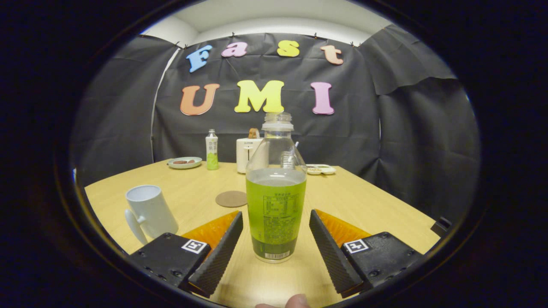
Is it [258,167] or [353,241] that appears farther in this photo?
[258,167]

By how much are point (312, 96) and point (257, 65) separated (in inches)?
19.44

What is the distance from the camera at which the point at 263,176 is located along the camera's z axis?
11.5 centimetres

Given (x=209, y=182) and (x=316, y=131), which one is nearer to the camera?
(x=209, y=182)

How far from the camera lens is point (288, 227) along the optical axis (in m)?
0.119

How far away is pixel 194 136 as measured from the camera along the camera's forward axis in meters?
0.831

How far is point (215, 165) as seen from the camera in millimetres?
602

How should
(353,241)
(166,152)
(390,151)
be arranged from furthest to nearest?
(166,152)
(390,151)
(353,241)

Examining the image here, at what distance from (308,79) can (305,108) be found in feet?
0.900

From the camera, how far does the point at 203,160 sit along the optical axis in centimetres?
85.8

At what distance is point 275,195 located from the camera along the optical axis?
11.1cm

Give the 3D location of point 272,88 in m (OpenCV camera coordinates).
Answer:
(-0.037, -0.533, 0.834)

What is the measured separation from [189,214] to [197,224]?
4.4cm

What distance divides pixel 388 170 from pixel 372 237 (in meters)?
0.886

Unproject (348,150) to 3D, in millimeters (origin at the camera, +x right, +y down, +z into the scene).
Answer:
(461, -45, 817)

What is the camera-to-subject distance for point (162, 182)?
354 millimetres

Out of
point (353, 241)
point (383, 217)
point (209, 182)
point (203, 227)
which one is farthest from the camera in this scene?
point (209, 182)

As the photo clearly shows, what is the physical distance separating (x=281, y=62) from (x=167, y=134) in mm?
1089

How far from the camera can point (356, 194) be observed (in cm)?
36.1

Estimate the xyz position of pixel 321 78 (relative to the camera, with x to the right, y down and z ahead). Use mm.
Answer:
(314, -645, 799)

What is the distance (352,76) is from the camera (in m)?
0.729

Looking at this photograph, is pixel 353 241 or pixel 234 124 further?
pixel 234 124

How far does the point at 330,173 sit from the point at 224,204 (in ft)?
1.499
